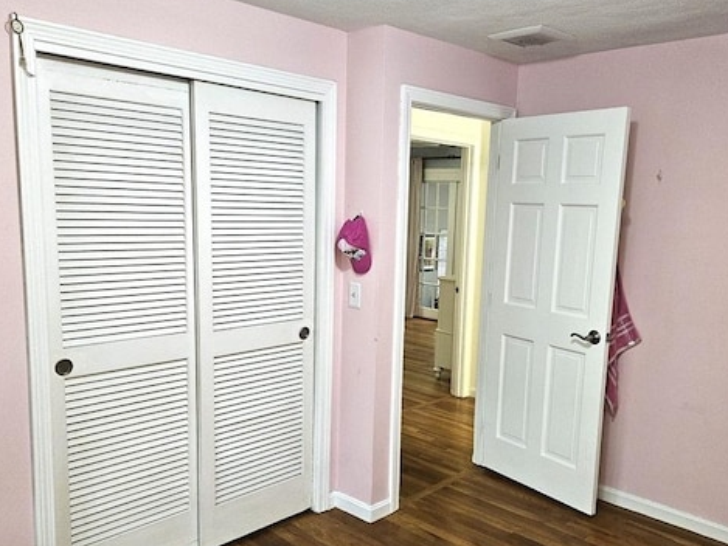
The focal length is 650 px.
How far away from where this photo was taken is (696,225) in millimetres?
2988

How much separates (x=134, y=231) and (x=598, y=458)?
238cm

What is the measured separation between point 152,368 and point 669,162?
2512mm

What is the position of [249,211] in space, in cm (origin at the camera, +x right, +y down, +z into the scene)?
(-49, -26, 289)

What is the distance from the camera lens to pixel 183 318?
8.94 feet

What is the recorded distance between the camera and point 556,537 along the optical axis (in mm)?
2985

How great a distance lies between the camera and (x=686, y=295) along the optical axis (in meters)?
3.03

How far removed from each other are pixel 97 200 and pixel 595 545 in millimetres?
2577

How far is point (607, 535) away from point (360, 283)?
5.56ft

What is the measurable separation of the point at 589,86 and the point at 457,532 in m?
2.35

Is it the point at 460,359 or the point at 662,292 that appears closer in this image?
the point at 662,292

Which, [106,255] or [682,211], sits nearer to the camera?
[106,255]

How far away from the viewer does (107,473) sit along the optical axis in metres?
2.55

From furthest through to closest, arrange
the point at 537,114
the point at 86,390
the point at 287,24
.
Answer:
the point at 537,114, the point at 287,24, the point at 86,390

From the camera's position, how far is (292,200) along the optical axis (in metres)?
3.04

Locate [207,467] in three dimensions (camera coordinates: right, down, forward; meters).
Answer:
(-0.67, 0.84, 2.85)

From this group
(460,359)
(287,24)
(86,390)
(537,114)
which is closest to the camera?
(86,390)

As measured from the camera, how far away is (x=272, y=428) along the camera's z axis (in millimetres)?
3079

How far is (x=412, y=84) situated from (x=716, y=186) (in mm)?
1473

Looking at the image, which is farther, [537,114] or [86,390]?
[537,114]

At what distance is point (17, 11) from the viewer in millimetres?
2195

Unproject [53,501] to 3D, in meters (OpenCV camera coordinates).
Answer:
(-1.09, 0.81, 2.36)

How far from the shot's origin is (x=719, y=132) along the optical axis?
9.51 feet
